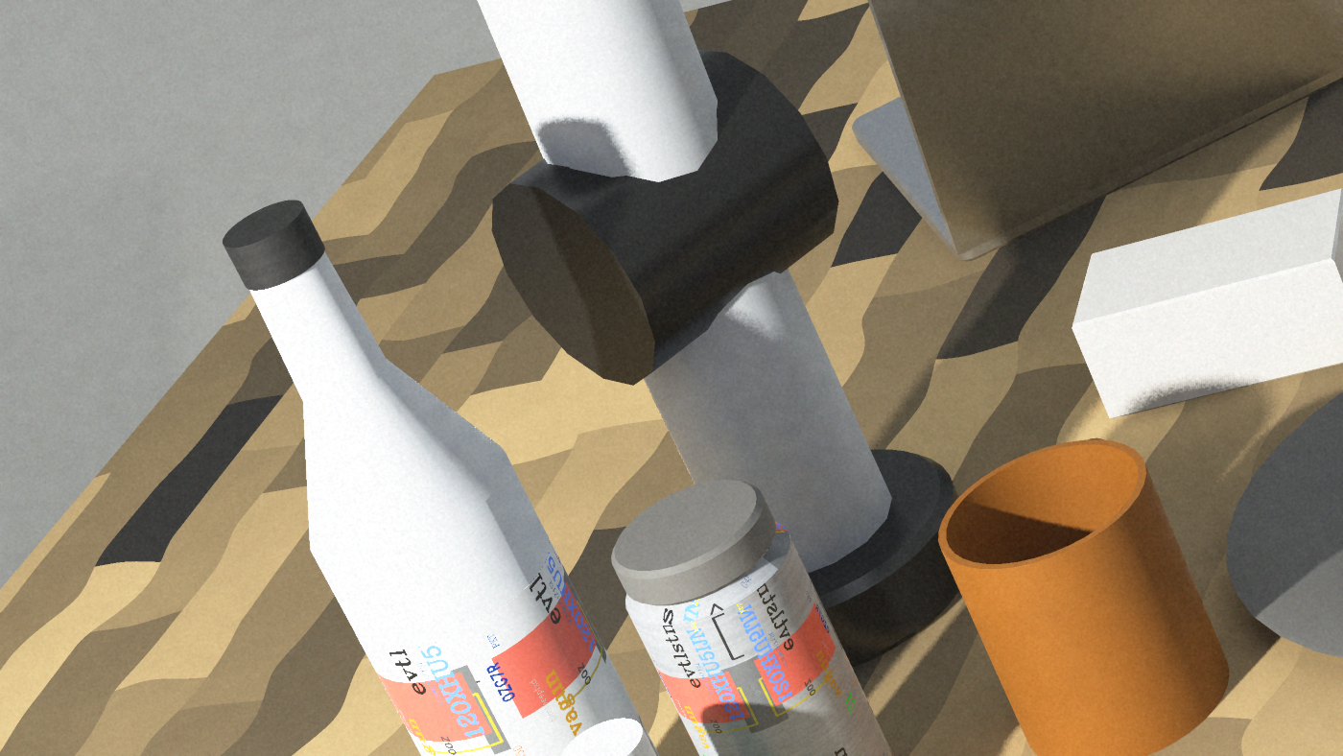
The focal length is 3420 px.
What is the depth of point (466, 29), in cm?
474.1
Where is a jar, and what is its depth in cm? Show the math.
Location: (741, 628)
Opposite edges: (663, 680), (822, 606)
Span in the image = sqrt((822 - 663)^2 + (680 - 606)^2) = 175 px
Physical span ≈ 6.1 cm
Depth = focal length * physical span / span in the image = 3420 * 6.1 / 175 = 119.2 cm
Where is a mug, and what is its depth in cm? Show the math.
Location: (1087, 606)
Opposite edges: (985, 648), (1185, 562)
Span in the image = sqrt((1185 - 985)^2 + (648 - 562)^2) = 218 px
Physical span ≈ 7.7 cm
Depth = focal length * physical span / span in the image = 3420 * 7.7 / 218 = 120.8 cm
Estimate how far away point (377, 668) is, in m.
1.202
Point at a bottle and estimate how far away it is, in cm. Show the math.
Location: (424, 528)
Opposite edges: (313, 556), (507, 458)
Span in the image = sqrt((507 - 313)^2 + (556 - 458)^2) = 217 px
Physical span ≈ 7.5 cm
Depth = focal length * physical span / span in the image = 3420 * 7.5 / 217 = 118.2 cm
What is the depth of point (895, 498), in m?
1.380
